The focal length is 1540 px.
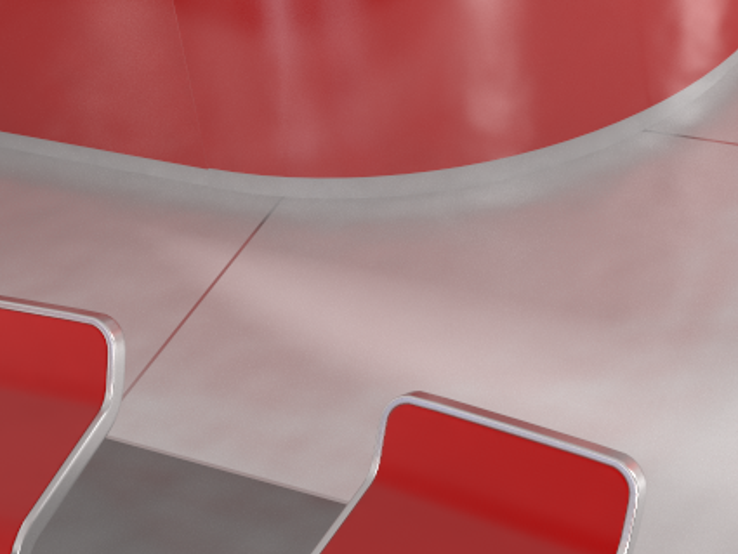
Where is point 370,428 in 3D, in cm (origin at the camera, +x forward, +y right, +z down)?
(340, 0, 33)

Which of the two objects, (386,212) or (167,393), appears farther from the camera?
(386,212)

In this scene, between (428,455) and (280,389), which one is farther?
(280,389)

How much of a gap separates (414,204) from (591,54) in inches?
23.0

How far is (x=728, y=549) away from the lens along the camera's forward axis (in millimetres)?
3027

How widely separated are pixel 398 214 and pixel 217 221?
479mm

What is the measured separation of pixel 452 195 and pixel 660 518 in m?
1.23

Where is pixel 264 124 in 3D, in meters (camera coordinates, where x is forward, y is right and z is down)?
(3.94, -0.27, -0.39)

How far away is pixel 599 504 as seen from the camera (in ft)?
6.87

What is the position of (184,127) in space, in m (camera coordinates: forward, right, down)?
(4.05, -0.48, -0.39)

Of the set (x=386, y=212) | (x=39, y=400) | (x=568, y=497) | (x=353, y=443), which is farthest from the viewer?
(x=386, y=212)

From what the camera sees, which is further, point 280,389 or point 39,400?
point 280,389

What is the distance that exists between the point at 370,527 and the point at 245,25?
6.18ft

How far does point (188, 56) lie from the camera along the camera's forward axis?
3.89 meters

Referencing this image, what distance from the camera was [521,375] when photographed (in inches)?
137

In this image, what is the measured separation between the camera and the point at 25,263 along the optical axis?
13.2 feet

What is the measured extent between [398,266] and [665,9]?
939mm

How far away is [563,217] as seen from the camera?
3.92m

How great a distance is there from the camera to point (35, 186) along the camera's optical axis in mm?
4295

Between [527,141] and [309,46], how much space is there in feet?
2.05

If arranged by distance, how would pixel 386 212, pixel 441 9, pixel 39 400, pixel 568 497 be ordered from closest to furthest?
1. pixel 568 497
2. pixel 39 400
3. pixel 441 9
4. pixel 386 212

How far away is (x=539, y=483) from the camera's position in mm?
2132

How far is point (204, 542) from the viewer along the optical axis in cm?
318
